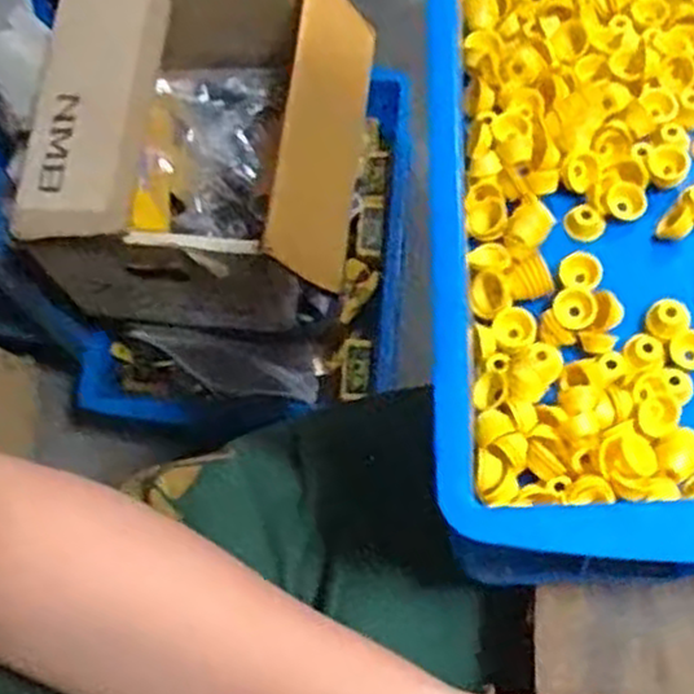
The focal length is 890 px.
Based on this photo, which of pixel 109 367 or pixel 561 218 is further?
pixel 109 367

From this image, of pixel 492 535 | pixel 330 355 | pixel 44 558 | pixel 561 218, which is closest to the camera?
pixel 44 558

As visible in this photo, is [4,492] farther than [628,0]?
No

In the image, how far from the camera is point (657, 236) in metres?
0.528

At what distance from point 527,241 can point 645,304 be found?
0.261 ft

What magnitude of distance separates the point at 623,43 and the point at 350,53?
45.9 centimetres

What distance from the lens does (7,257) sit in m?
0.909

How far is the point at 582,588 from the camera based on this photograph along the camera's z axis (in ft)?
1.490

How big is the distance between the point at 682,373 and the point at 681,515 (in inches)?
6.19

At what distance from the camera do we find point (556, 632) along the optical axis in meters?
0.446

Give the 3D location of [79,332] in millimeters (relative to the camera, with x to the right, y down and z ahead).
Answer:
(-291, -11, 1054)

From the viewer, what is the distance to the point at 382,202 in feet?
3.726

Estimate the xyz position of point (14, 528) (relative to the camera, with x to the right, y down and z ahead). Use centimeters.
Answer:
(-11.7, 6.6, 33.2)

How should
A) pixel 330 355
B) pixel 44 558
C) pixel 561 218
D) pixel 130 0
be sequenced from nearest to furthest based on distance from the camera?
pixel 44 558 < pixel 561 218 < pixel 130 0 < pixel 330 355

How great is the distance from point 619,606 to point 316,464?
0.645 feet

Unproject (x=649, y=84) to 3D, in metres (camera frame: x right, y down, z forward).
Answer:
(0.191, -0.164, 0.563)

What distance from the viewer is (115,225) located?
82.4cm

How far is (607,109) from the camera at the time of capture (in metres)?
0.561

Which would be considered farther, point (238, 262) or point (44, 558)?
point (238, 262)

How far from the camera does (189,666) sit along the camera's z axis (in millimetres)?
331

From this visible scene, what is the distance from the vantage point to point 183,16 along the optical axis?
0.994m

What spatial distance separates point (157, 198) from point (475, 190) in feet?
1.613

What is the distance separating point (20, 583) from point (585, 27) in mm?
470
